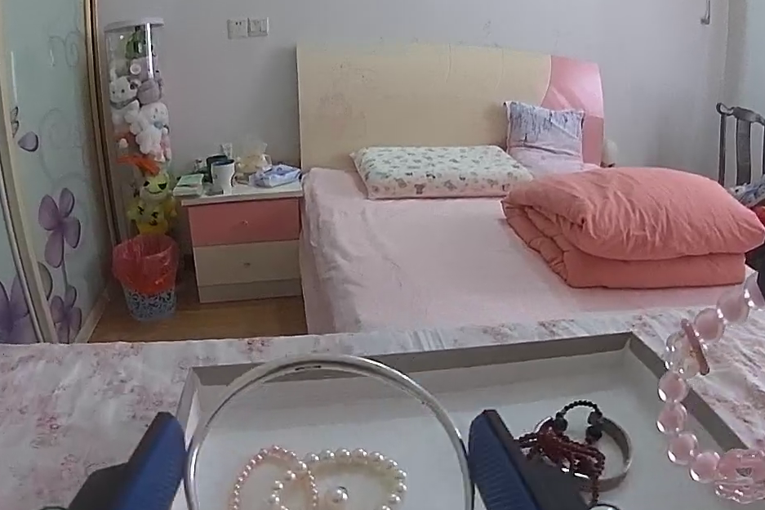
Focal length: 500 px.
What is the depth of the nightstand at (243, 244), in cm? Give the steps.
True span ≈ 45.8 cm
Opposite edges: (239, 185), (248, 298)
Span in pixels = √((248 − 239)² + (298 − 185)²) = 113 px
Depth = focal length × true span ÷ span in pixels = 500 × 45.8 ÷ 113 = 202.7 cm
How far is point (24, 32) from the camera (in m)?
1.221
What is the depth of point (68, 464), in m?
0.270
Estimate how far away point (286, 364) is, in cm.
13.5
